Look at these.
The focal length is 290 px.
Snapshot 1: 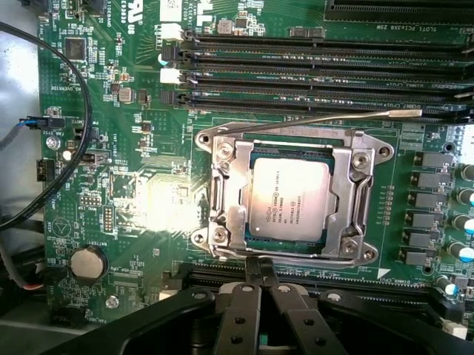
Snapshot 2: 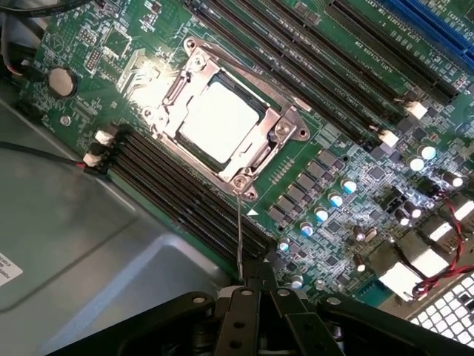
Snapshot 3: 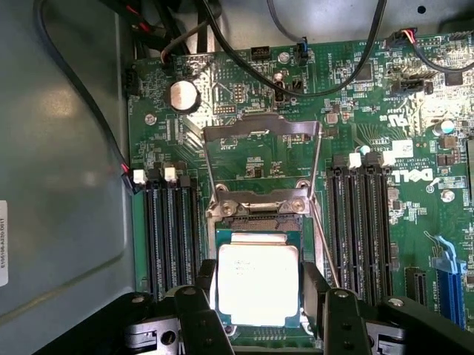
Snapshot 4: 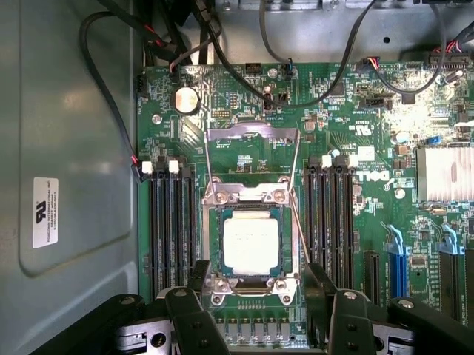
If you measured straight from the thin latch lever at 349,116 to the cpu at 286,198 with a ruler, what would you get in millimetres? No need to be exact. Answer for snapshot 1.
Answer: 51 millimeters.
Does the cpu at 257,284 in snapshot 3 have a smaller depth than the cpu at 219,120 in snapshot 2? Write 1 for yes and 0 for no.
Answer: 1
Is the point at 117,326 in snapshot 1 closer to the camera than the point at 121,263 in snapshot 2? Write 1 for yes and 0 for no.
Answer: 1
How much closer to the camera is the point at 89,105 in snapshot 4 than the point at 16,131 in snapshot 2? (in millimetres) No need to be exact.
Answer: 41 millimeters.
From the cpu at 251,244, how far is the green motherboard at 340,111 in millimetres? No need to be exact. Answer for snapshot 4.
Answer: 129 millimeters.
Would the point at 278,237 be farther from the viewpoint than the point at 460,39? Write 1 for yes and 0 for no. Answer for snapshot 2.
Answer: 1
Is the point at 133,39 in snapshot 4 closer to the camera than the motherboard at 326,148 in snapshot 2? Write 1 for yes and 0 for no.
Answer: 0
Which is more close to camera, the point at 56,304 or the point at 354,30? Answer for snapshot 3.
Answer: The point at 56,304.
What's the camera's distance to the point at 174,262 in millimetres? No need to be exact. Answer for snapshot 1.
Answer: 170 millimeters.
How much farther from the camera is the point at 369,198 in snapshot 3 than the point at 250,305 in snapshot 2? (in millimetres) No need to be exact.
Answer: 91 millimeters.
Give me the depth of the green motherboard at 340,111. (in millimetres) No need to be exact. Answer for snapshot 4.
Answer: 235 millimeters.
